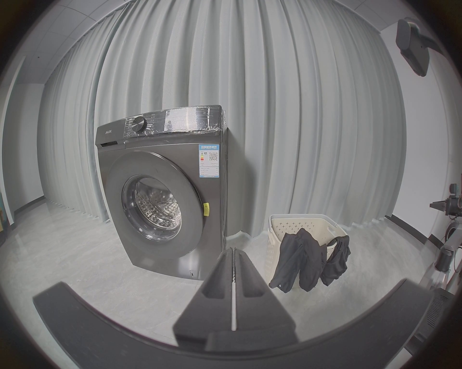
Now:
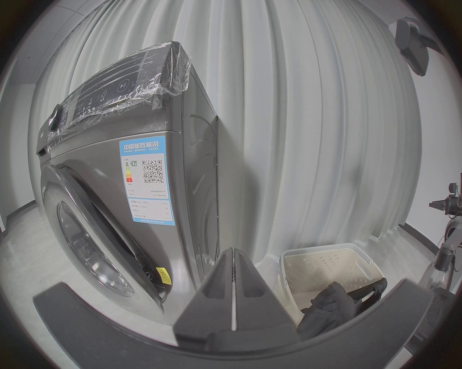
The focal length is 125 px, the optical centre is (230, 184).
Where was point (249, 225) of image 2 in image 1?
[249, 205]
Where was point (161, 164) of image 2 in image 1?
[217, 154]
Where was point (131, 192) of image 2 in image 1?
[202, 164]
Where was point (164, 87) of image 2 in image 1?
[219, 128]
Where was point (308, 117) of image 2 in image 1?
[289, 127]
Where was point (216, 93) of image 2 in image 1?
[226, 111]
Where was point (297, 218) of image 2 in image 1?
[284, 199]
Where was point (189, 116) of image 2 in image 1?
[223, 136]
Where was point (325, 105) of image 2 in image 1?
[304, 117]
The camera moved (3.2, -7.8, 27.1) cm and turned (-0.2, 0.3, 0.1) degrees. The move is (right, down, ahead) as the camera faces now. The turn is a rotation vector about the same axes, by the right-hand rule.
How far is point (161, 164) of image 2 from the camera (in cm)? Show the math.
Same point in image 1: (217, 154)
Lens distortion: too large to triangulate
Estimated depth: about 12.7 cm
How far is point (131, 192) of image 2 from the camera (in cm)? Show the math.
Same point in image 1: (202, 164)
Lens distortion: too large to triangulate
Estimated depth: about 13.6 cm
